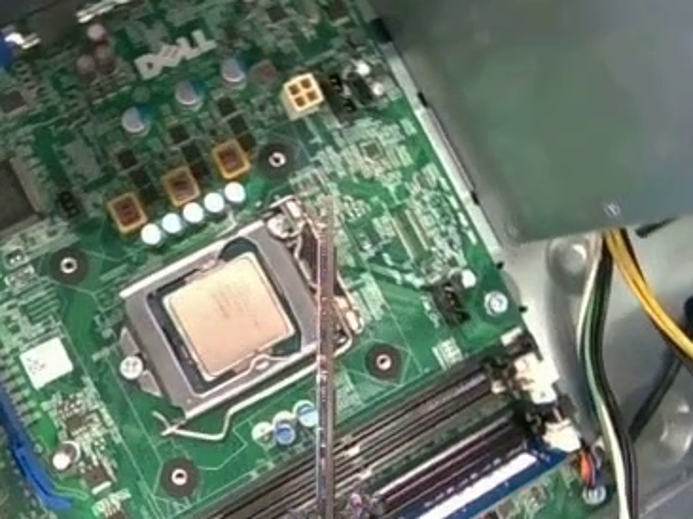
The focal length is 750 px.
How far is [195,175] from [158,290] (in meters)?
0.04

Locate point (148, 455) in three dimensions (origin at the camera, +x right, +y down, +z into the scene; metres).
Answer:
(-0.062, 0.062, 0.232)

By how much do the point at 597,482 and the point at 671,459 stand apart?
41 millimetres

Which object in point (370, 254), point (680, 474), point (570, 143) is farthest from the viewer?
point (680, 474)

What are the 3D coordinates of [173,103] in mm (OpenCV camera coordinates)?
(-57, -51, 241)

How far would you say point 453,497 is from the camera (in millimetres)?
238

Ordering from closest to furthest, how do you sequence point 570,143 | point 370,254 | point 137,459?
point 570,143 < point 137,459 < point 370,254

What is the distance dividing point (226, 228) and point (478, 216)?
3.54 inches

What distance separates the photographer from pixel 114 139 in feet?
0.77

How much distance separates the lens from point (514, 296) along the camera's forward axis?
0.27 meters

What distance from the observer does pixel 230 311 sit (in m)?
0.23

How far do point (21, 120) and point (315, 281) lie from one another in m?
0.11

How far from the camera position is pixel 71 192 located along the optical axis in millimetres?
225

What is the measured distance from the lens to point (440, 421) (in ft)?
0.82

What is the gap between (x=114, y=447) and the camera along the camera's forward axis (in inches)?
9.05

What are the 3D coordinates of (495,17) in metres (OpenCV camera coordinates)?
(0.039, -0.065, 0.203)

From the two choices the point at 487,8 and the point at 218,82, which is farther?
the point at 218,82

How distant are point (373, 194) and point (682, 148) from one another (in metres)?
0.11

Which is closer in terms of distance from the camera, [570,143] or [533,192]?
[570,143]

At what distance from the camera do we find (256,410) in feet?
0.79

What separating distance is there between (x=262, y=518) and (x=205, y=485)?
2.1 centimetres

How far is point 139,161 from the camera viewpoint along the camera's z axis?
0.24 m

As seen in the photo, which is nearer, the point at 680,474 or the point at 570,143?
the point at 570,143
